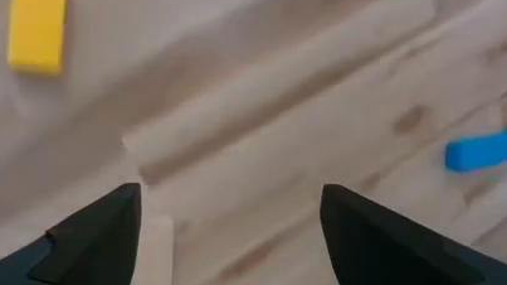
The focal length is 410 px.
**Question:** Which is closer, the yellow bar near (38, 13) or the blue bar near (484, 150), to the gripper fingertips? Return JSON.
**Answer:** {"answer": "yellow bar"}

**Question:** From where the fingers are now, what move reaches the plain tan bar near (159, 259)? Give all three directions. (in centimeters) Return JSON. Count left and down and forward as positive.
**Answer:** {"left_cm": 4.2, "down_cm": 13.6, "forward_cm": 15.7}

